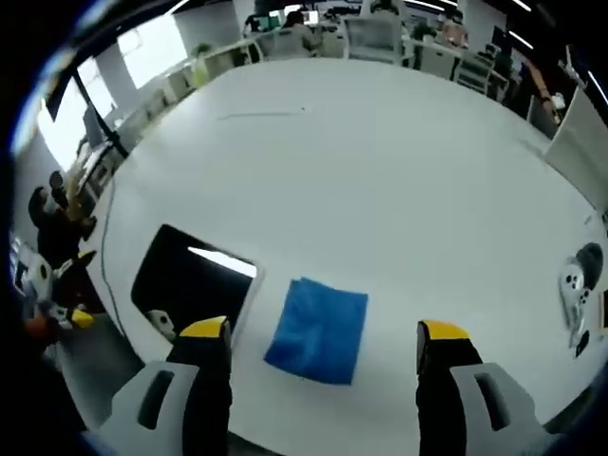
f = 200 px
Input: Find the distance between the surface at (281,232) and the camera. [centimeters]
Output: 26.2 cm
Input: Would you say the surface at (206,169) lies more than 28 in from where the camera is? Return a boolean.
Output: False
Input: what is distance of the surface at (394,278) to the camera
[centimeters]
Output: 21.9 cm
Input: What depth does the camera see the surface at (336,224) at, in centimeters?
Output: 25.9 cm
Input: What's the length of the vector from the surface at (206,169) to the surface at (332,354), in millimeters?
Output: 384 mm
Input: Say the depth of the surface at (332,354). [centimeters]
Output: 18.3 cm
